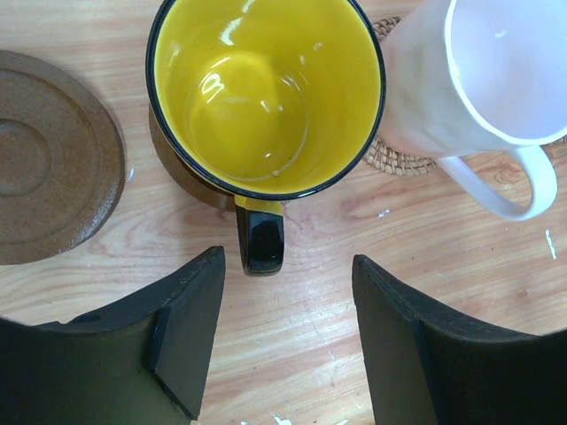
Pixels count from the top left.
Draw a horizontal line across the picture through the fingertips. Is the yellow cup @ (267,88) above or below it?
above
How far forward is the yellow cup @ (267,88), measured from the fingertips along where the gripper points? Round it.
~11 cm
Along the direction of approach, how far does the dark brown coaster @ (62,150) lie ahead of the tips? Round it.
~6 cm
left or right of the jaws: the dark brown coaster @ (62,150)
left
